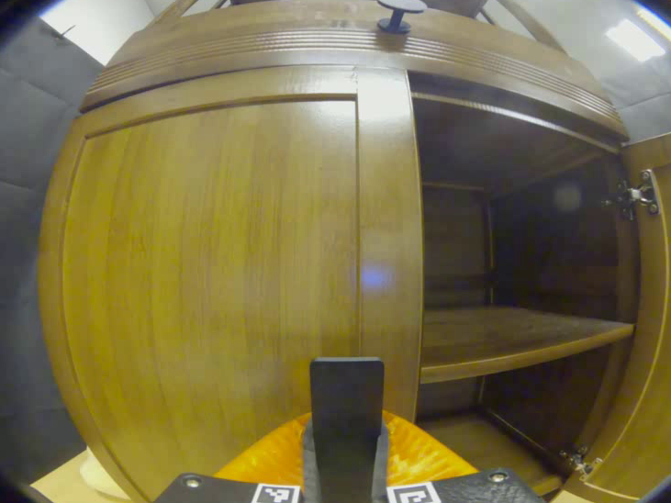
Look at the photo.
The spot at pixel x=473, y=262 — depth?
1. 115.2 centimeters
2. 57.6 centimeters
2. 57.6 centimeters
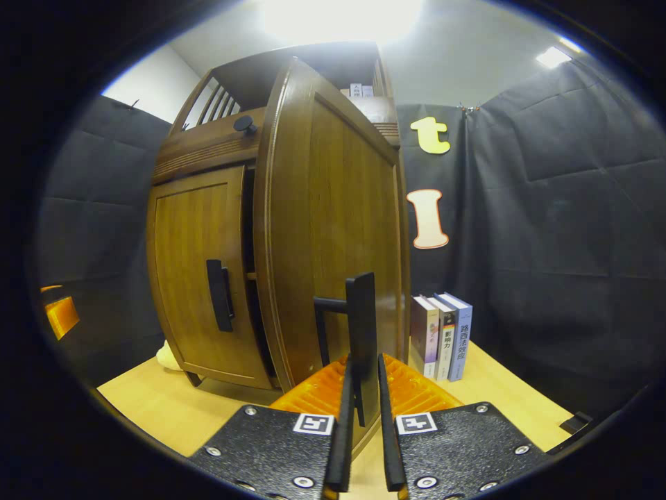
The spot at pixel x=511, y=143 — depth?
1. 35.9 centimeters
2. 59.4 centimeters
2. 59.4 centimeters
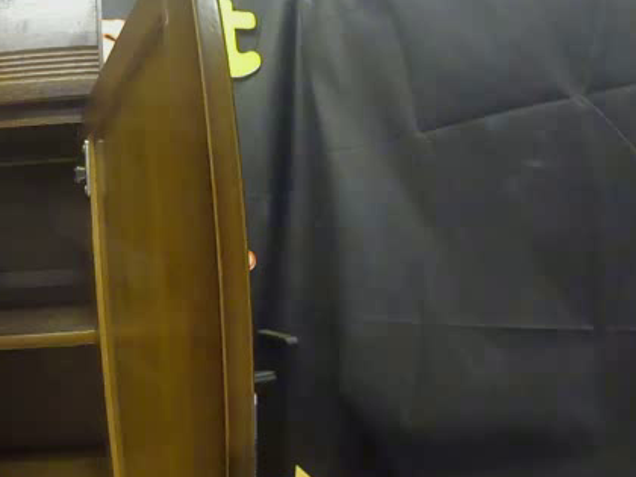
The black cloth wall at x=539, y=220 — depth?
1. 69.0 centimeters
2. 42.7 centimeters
1. 69.0 centimeters
